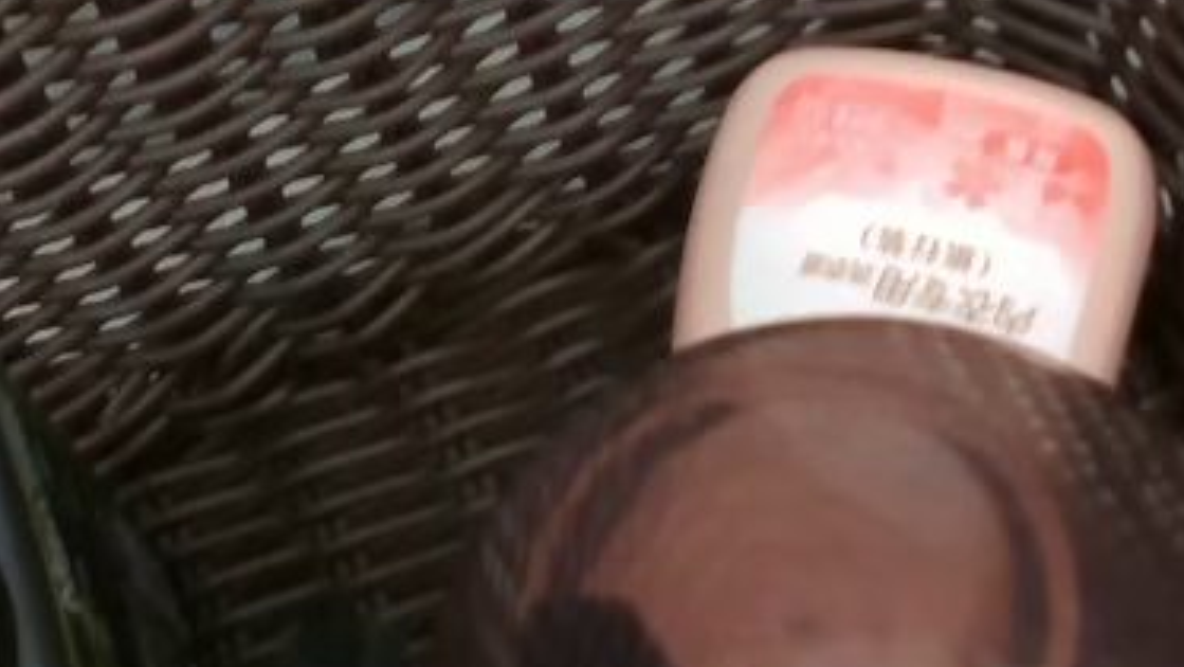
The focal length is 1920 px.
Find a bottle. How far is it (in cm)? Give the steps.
Pixel: (976, 198)
Edges: (698, 191), (1154, 228)
Size in pixels = √((1154 - 698)² + (228 - 191)²) = 457 px
True size ≈ 5.1 cm
Distance from the camera = focal length × true size / size in pixels = 1920 × 5.1 / 457 = 21.4 cm
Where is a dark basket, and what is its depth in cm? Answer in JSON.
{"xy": [277, 65], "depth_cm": 24.1}
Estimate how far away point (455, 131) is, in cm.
25.6
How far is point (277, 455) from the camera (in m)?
0.275
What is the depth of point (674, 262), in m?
0.272
